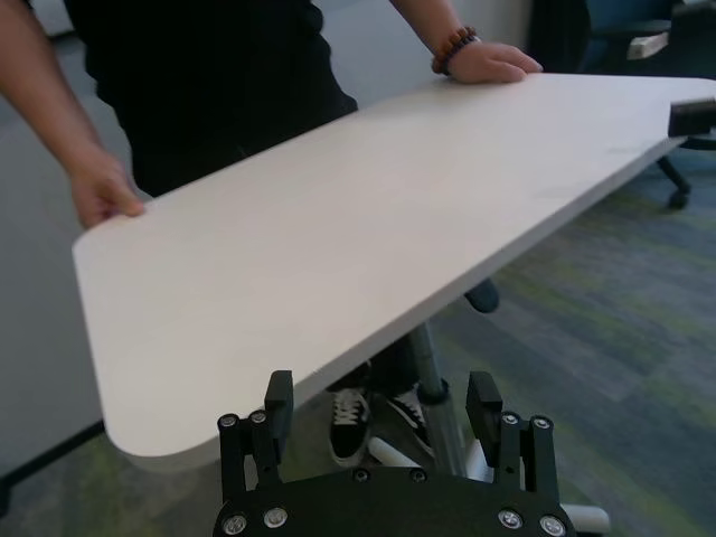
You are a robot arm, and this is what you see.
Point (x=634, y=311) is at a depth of 1196 mm.
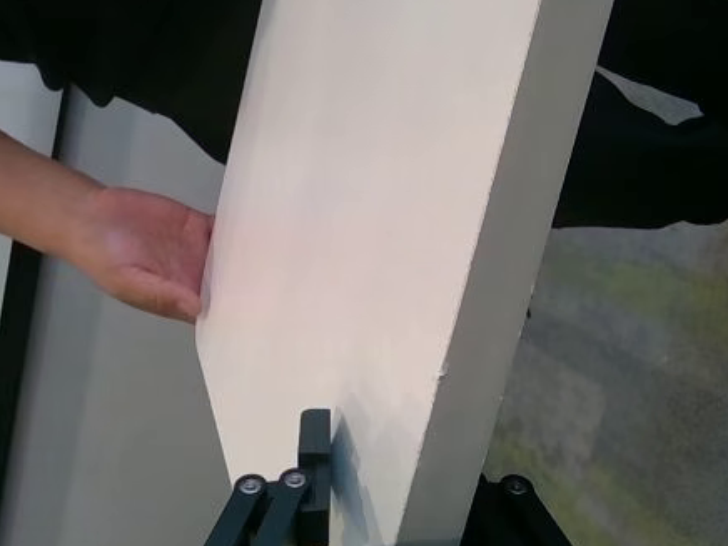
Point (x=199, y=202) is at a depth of 1292 mm.
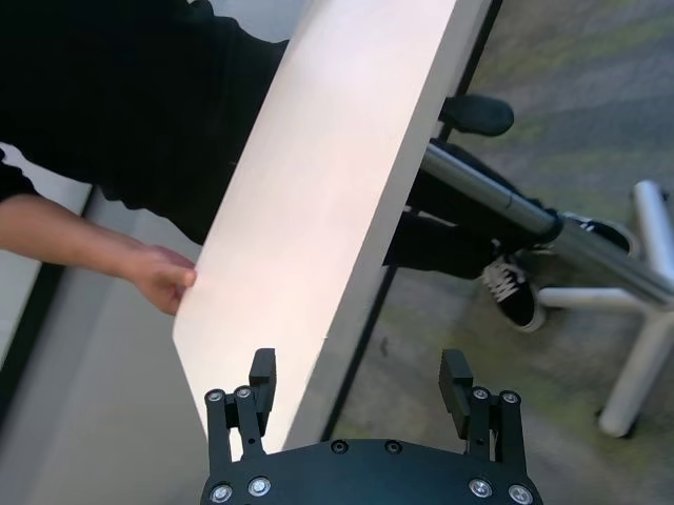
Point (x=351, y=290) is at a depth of 206 mm.
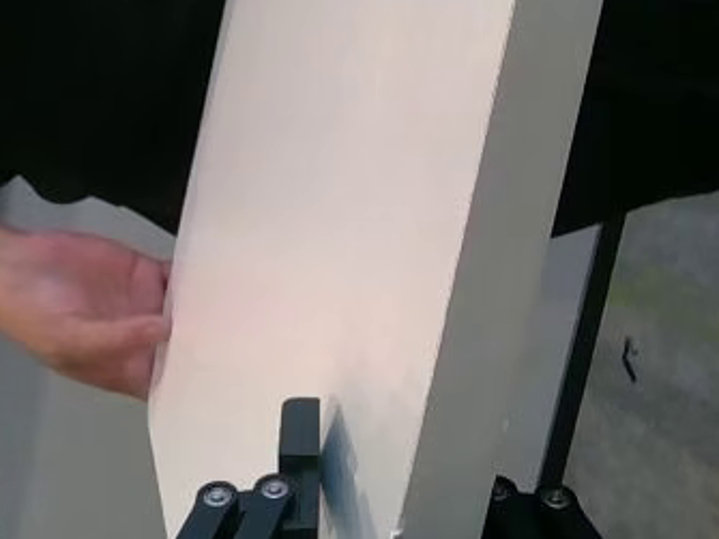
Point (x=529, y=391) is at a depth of 1487 mm.
